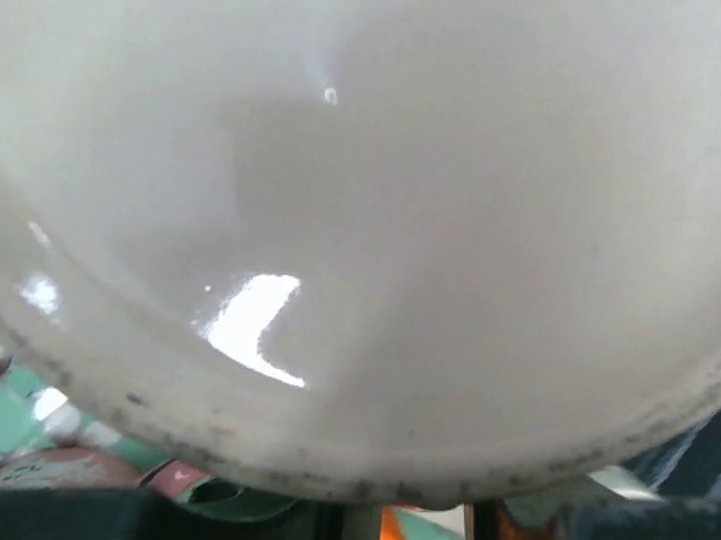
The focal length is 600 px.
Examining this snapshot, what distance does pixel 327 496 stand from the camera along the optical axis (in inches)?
2.73

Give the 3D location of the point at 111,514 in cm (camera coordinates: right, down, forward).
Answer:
(-1.3, 1.3, 3.5)

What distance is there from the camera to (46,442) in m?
0.308

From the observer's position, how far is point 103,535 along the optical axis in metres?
0.034

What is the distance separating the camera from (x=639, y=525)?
0.030 metres

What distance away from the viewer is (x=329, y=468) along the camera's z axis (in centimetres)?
7.1

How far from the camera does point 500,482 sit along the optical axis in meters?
0.068

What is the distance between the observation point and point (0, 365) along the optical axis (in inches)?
11.82

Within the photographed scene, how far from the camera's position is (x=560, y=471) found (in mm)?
67

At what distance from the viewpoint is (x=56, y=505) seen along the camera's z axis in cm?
3.6

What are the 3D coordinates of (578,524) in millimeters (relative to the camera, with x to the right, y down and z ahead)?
(12, 14, 31)
